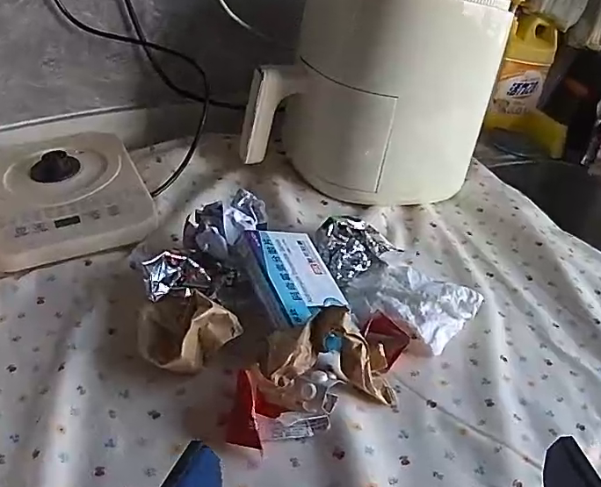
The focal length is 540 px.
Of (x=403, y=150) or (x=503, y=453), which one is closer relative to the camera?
(x=503, y=453)

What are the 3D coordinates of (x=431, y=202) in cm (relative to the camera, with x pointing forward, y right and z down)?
(61.5, 15.1, -5.0)

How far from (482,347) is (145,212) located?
321 millimetres

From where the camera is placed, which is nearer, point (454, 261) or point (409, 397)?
point (409, 397)

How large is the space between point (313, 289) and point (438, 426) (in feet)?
0.454

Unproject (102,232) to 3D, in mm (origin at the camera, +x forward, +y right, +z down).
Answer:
(454, -175, -13)

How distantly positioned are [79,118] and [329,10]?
32.0cm

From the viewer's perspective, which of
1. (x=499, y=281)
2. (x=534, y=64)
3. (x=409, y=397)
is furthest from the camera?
(x=534, y=64)

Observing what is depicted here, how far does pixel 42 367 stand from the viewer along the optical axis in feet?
1.161

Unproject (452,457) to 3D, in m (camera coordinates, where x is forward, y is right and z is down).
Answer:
(0.333, 0.100, 0.144)

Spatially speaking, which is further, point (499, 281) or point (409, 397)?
point (499, 281)

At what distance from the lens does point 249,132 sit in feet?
1.921

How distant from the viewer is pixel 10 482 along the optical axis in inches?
10.76

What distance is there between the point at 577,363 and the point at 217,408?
1.013 feet

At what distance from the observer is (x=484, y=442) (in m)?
0.343

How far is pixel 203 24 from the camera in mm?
629

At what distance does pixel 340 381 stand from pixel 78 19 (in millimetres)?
493

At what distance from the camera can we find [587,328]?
45.8cm

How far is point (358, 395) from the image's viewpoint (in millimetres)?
369

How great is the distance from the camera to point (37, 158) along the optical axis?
55.7cm

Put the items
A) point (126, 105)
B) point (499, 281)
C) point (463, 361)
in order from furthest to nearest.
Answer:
point (126, 105) > point (499, 281) > point (463, 361)

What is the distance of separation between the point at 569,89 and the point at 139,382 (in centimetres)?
91.8

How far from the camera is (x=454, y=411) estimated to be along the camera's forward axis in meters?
0.366
